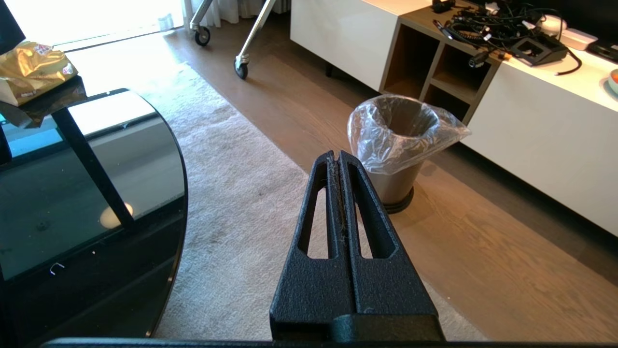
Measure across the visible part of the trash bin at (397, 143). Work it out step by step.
Actual span ≈ 23.6 cm
Opposite edges: (356, 108), (421, 164)
Apparent span = √((421 - 356)² + (164 - 108)²) = 86 px
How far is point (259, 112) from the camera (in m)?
1.34
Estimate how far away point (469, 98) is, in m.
1.02
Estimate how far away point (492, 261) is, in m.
0.93
